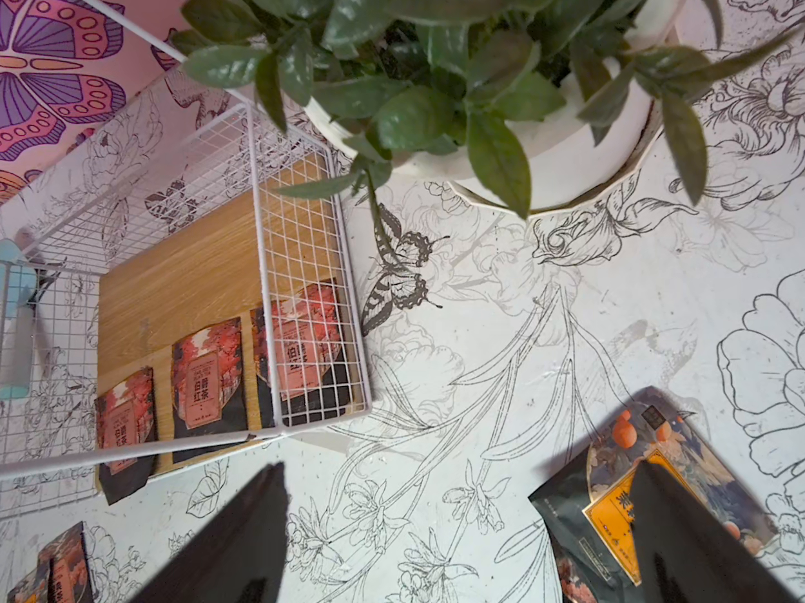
the potted plant at (458, 4) offset left or right of the fingertips (millimetres; use signs: + is right):
-1
fingers-to-potted plant at (458, 4) vertical offset, gripper frame (millimetres; positive means down):
-89
fingertips to the potted plant at (458, 4) along approach axis (millimetres):
44
